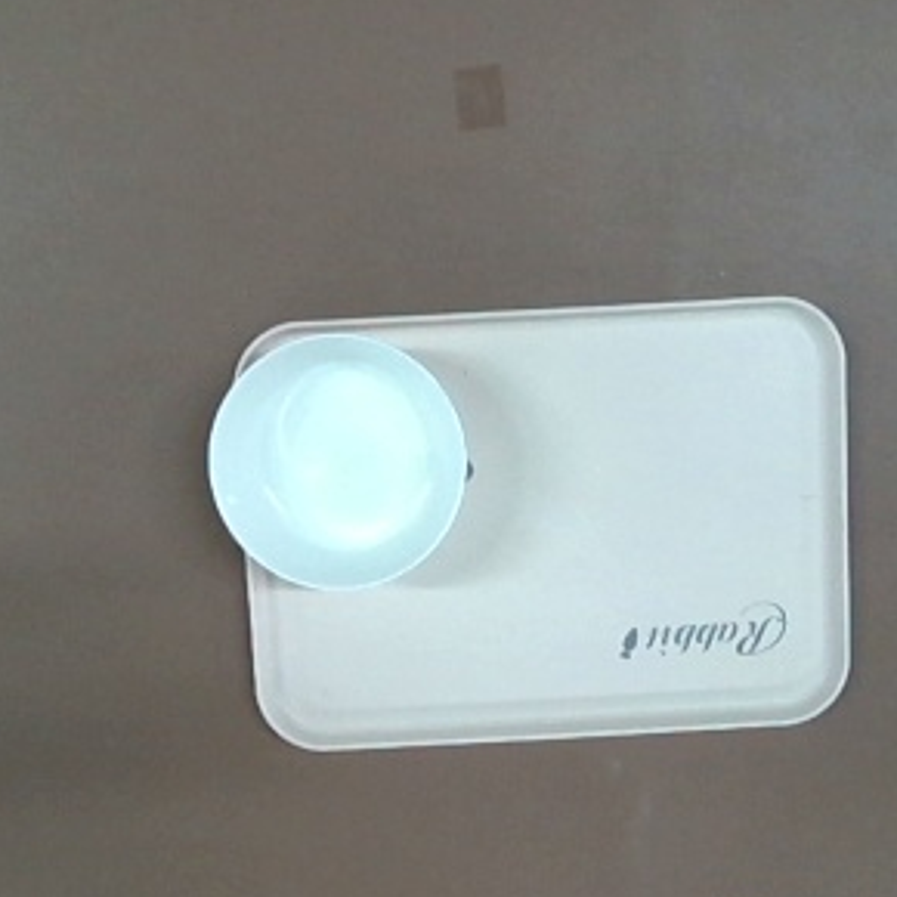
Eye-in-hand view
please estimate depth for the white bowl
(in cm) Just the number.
59.3
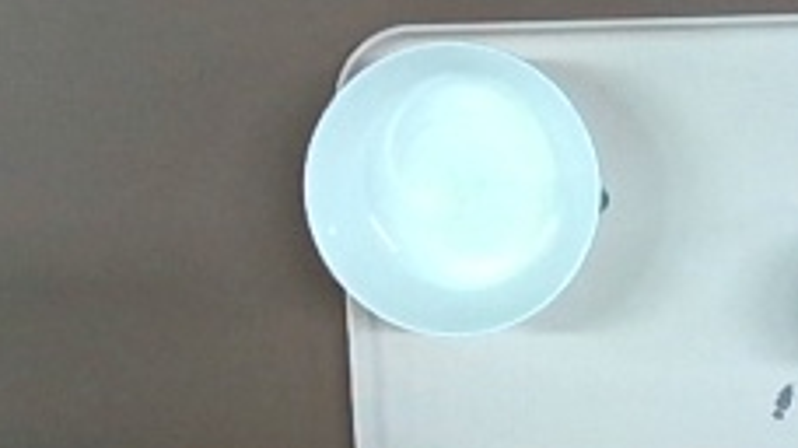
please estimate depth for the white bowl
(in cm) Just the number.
58.3
